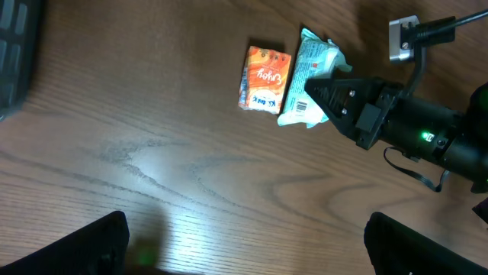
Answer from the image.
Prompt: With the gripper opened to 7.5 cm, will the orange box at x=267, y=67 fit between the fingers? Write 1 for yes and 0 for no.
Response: 1

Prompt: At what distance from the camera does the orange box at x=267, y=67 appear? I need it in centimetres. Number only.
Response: 29.7

